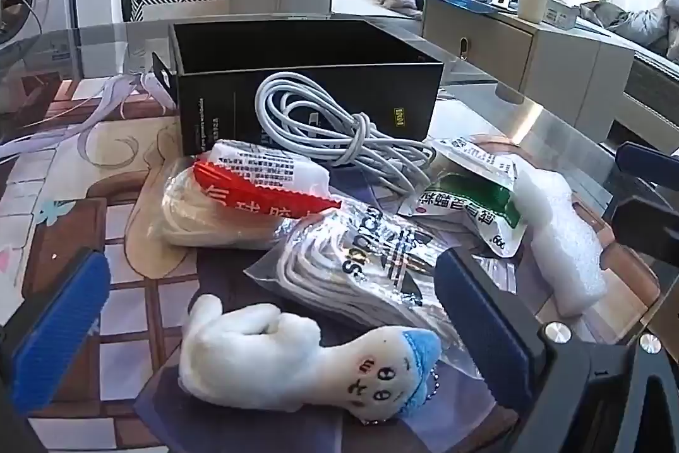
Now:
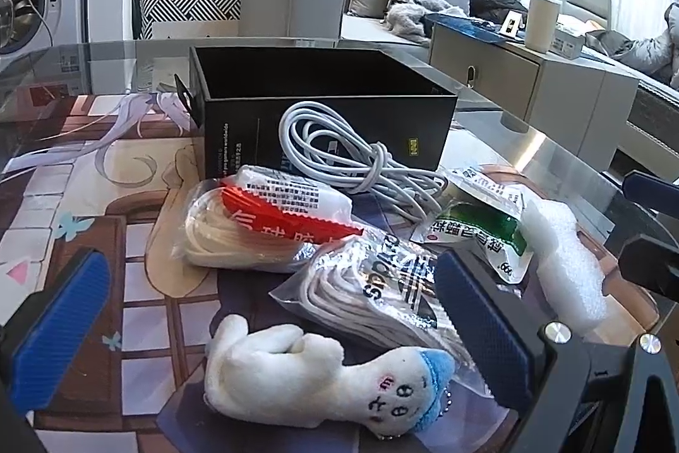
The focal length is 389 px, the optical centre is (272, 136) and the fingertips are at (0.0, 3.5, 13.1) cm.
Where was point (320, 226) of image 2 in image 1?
[296, 200]
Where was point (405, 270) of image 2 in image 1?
[388, 245]
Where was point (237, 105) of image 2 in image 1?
[211, 79]
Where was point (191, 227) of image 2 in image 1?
[167, 206]
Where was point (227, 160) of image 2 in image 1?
[204, 136]
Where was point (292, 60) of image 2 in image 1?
[269, 31]
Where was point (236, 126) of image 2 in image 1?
[213, 101]
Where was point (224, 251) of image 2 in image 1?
[201, 229]
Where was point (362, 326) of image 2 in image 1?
[344, 304]
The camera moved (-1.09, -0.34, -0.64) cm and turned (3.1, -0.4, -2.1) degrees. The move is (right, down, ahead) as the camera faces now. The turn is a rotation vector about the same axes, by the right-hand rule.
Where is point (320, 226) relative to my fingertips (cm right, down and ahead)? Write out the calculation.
Match in image 1: (296, 200)
Lens distortion: small
Corrected for the turn = (296, 200) rotated by (-3.1, 0.4, 2.1) degrees = (296, 223)
Disparity in x = 296 - 320 = -24 px
Pixels from centre = 296 - 272 = 24 px
Depth = (focal length × move right - pixels from centre × move ahead) / disparity = (389 × (-1.09) - 24 × (-0.64)) / (-24) = (-424.01 - (-15.36)) / (-24) = -408.65 / (-24) = 17.0 cm
Right of the camera = (x - centre x) × depth / focal length = (320 - 272) × 17.0 / 389 = 2.1 cm
Down from the camera = (y - centre y) × depth / focal length = (226 - 136) × 17.0 / 389 = 3.9 cm
Offset = (right, down, depth) - fingertips = (2.1, 3.9, 17.0) - (0.0, 3.5, 13.1) = (2.1, 0.4, 3.9) cm
Between the fingers? no
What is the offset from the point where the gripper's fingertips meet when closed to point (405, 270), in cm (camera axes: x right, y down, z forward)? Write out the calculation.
Match in image 1: (388, 245)
Lens distortion: too large to triangulate
Depth by eye ≈ 16.3 cm
Right of the camera ≈ 6.1 cm
Down from the camera ≈ 6.1 cm
Offset = (right, down, depth) - fingertips = (6.1, 6.1, 16.3) - (0.0, 3.5, 13.1) = (6.1, 2.6, 3.2) cm
Between the fingers? no
